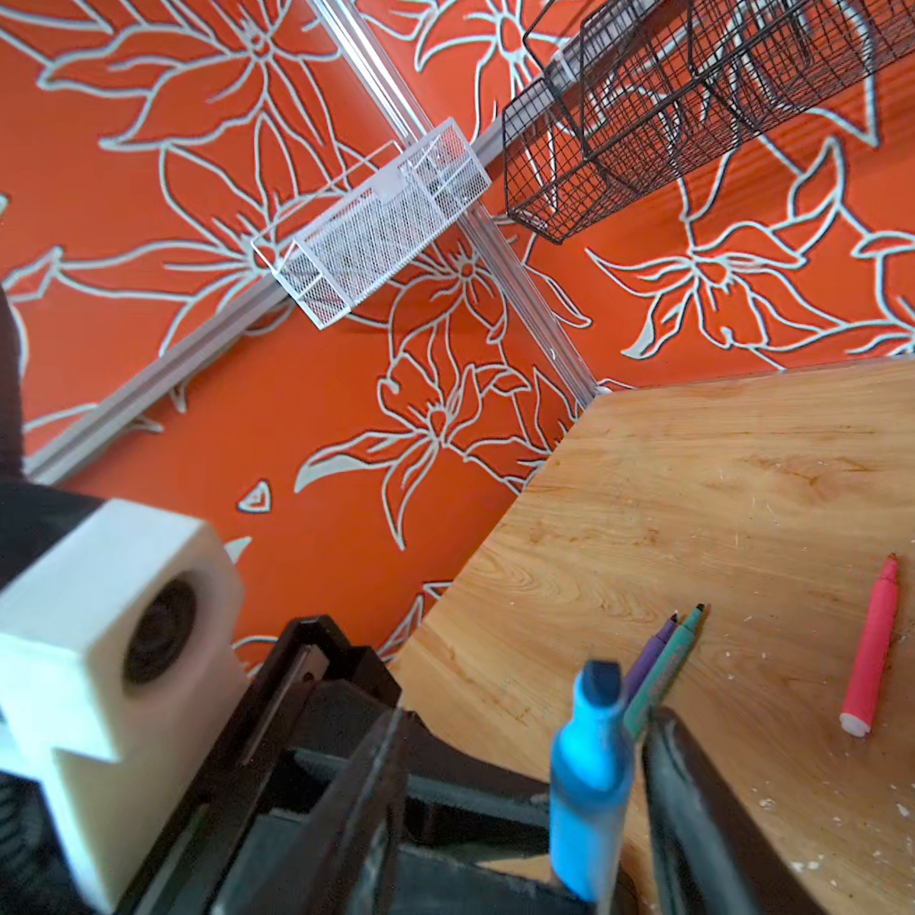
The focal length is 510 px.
Need the left-right offset of the purple pen at (653,650) wrt the fingertips. Reply in plain English.
10.7 cm right to line up with the purple pen at (653,650).
How far ahead along the tool axis is the purple pen at (653,650) from the TCP? Tell me briefly.
Close to 24.1 cm.
